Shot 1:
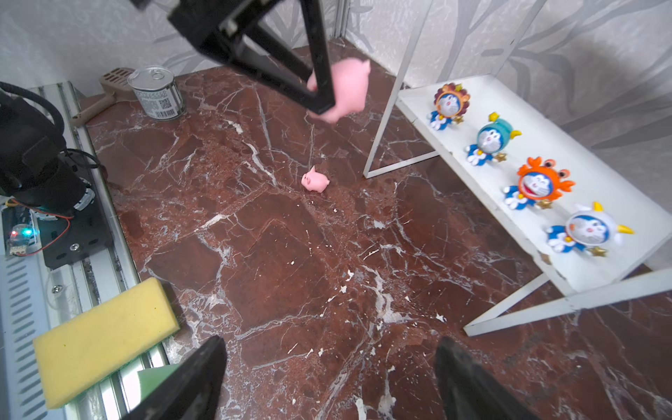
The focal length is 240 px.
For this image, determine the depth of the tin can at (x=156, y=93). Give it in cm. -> 43.5
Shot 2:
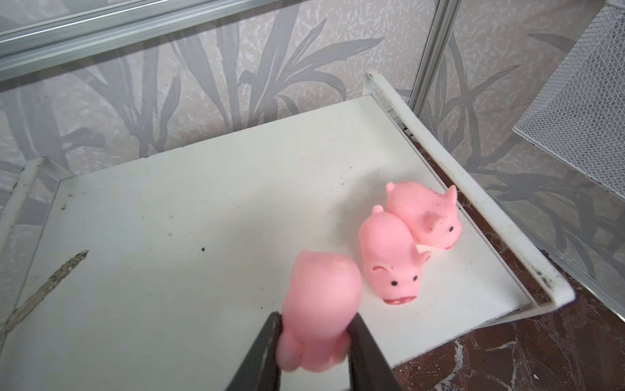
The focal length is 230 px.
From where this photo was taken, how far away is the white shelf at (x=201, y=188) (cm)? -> 18.3
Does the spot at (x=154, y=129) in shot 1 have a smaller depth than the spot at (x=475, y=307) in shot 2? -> no
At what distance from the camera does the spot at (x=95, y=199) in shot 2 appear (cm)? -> 18.5
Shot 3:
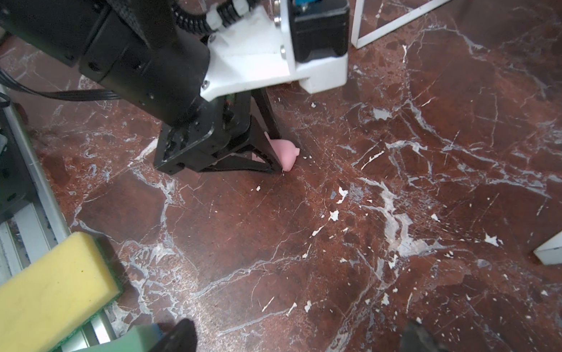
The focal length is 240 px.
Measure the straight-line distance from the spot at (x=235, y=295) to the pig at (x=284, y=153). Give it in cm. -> 13.4
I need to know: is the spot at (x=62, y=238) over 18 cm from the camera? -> yes
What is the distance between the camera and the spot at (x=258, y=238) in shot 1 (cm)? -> 36.9
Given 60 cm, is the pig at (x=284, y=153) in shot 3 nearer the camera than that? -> yes
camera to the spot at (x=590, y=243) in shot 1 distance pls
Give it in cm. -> 19.8
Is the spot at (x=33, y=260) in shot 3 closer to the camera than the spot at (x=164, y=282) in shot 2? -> no
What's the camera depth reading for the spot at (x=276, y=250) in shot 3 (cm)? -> 23.2
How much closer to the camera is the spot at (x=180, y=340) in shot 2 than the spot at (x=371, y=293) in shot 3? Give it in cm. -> 7.7
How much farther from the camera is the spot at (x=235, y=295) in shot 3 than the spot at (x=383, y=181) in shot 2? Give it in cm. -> 4.5
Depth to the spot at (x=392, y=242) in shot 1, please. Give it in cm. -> 39.3
